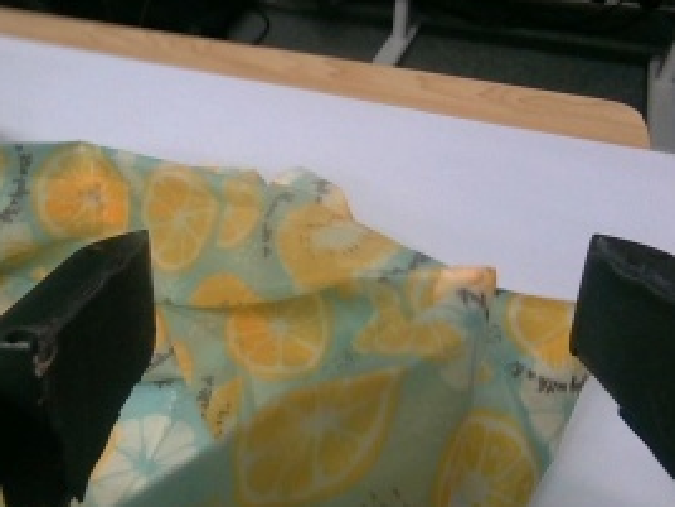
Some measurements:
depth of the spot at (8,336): 0.062 meters
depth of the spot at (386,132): 0.357 meters
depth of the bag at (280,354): 0.214 meters
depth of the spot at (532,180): 0.326 meters
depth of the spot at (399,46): 1.607 meters
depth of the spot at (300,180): 0.245 meters
